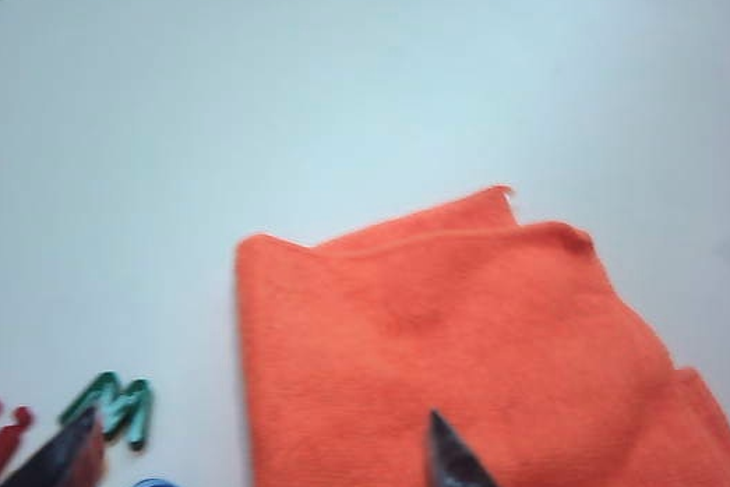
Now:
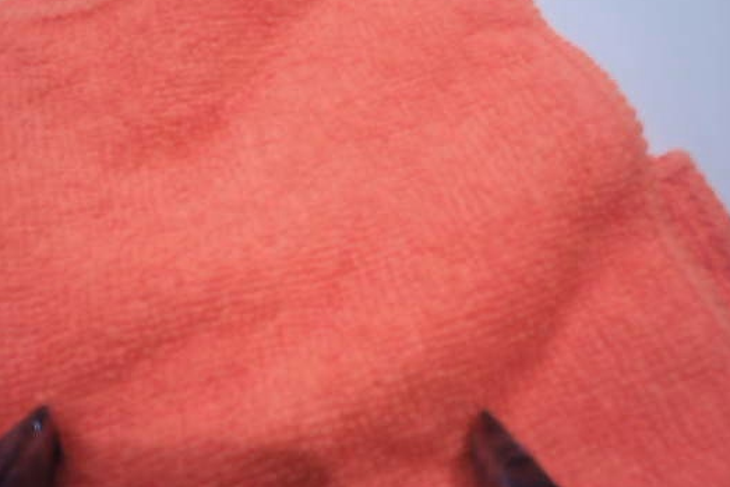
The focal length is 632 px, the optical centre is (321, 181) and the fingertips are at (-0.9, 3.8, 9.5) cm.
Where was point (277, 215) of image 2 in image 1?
[474, 374]
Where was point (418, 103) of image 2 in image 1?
[547, 326]
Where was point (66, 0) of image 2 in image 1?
[360, 250]
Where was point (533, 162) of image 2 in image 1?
[611, 363]
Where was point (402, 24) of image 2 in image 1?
[537, 282]
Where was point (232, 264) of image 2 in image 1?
[454, 394]
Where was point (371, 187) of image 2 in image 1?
[524, 367]
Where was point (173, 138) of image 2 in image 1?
[416, 325]
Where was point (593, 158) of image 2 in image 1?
[643, 365]
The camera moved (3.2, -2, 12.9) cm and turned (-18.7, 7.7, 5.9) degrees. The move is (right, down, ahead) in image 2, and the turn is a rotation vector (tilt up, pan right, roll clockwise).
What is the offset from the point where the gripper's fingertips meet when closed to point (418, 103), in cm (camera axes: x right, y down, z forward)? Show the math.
In image 1: (547, 326)
Lens distortion: small, but the point shifts too little to triangulate reliably
Estimated depth ≈ 13.0 cm
Right of the camera = (x − centre x) × depth ÷ focal length = (418 − 321) × 13.0 ÷ 632 = 2.0 cm
Down from the camera = (y − centre y) × depth ÷ focal length = (103 − 181) × 13.0 ÷ 632 = -1.6 cm
Offset = (right, down, depth) − fingertips = (2.0, -1.6, 13.0) − (-0.9, 3.8, 9.5) = (2.9, -5.4, 3.5) cm
Would closing now pinch that exact spot? no
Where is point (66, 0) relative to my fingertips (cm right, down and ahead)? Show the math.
In image 1: (360, 250)
Lens distortion: small
Corrected for the turn = (360, 250) rotated by (18.7, -7.7, -5.9) degrees = (270, 41)
Parallax in x = 270 − 66 = 204 px
Pixels from centre = 270 − 321 = -51 px
Depth = (focal length × move right − pixels from centre × move ahead) ÷ parallax = (632 × 3.2 − (-51) × 12.9) ÷ 204 = (2022.4 − (-657.9)) ÷ 204 = 2680.3 ÷ 204 = 13.1 cm
Right of the camera = (x − centre x) × depth ÷ focal length = (66 − 321) × 13.1 ÷ 632 = -5.3 cm
Down from the camera = (y − centre y) × depth ÷ focal length = (0 − 181) × 13.1 ÷ 632 = -3.8 cm
Offset = (right, down, depth) − fingertips = (-5.3, -3.8, 13.1) − (-0.9, 3.8, 9.5) = (-4.4, -7.6, 3.6) cm
Would closing now pinch that exact spot? no
